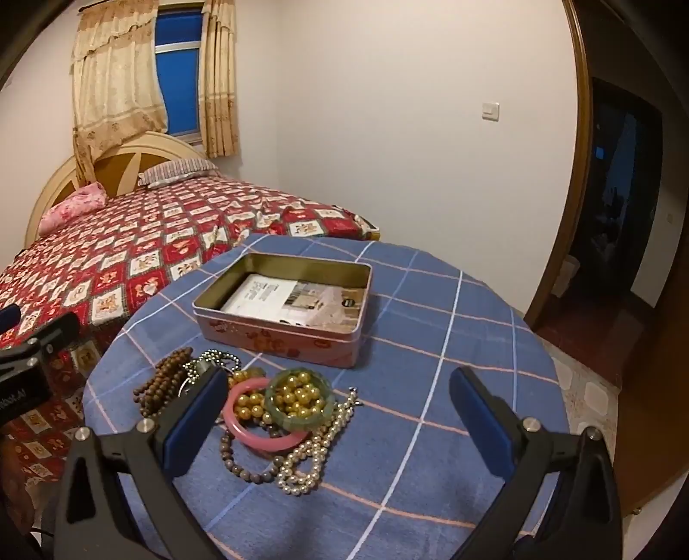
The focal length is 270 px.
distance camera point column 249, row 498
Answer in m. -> 0.146 meters.
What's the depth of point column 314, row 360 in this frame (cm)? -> 26.9 centimeters.
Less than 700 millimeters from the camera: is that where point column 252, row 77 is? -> Nope.
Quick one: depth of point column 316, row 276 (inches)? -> 15.5 inches.
